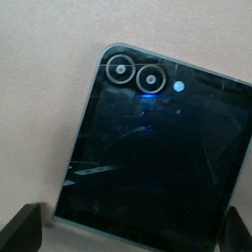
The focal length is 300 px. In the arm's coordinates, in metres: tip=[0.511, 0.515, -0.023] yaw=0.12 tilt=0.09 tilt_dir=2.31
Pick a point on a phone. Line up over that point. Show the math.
Phone: pixel (162, 148)
Spot straight below the gripper: (132, 213)
Offset right in the image ≈ 0.017 m
Offset up in the image ≈ 0.040 m
Image right, in the arm's axes = (cos(yaw), sin(yaw)) = (cos(0.12), sin(0.12)) = (0.993, 0.120)
Image up, in the arm's axes = (-sin(yaw), cos(yaw)) = (-0.120, 0.993)
Move = offset right × image right + offset up × image up = 0.017 × (0.993, 0.120) + 0.040 × (-0.120, 0.993) = (0.012, 0.042) m
Target = tip + move = (0.511, 0.515) + (0.012, 0.042) = (0.523, 0.557) m
Distance to move = √(0.012² + 0.042²) = 0.044 m
Lined up before moving (within 0.02 m)? 0.044 ≥ 0.02, so no
